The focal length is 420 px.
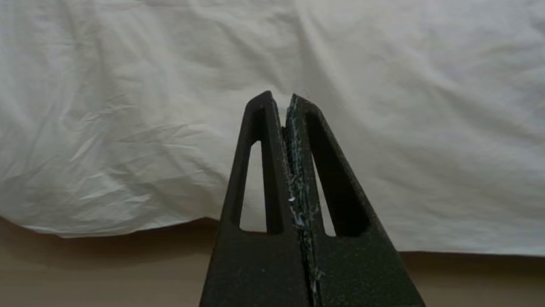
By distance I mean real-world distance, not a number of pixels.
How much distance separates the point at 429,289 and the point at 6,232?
0.889 m

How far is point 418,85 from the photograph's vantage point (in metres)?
0.538

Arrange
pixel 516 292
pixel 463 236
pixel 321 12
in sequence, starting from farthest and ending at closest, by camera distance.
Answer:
pixel 516 292, pixel 463 236, pixel 321 12

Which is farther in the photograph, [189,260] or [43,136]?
[189,260]

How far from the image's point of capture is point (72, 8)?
0.548 metres

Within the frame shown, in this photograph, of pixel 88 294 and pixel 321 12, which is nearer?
pixel 321 12

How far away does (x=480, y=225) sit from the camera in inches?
25.30

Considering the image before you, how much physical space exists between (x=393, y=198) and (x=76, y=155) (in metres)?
0.466

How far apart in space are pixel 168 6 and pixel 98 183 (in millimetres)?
286

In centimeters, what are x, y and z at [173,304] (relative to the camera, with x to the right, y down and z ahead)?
(-18.6, 28.0, 79.8)

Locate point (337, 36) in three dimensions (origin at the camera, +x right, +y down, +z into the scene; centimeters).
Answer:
(8.2, -14.9, 53.2)

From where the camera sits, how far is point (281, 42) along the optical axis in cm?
54.2

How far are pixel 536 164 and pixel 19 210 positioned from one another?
753 mm

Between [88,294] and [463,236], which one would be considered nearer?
[463,236]

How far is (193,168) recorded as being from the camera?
58.1 cm

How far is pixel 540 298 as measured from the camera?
0.801 m

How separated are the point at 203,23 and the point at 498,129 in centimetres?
41.2

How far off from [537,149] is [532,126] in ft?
0.117

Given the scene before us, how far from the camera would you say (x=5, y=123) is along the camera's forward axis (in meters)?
0.580

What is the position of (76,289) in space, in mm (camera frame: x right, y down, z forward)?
(-383, 263, 820)

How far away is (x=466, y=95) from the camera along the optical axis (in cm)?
54.4

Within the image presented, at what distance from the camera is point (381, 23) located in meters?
0.531

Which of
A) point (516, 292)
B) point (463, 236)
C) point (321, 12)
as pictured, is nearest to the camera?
point (321, 12)
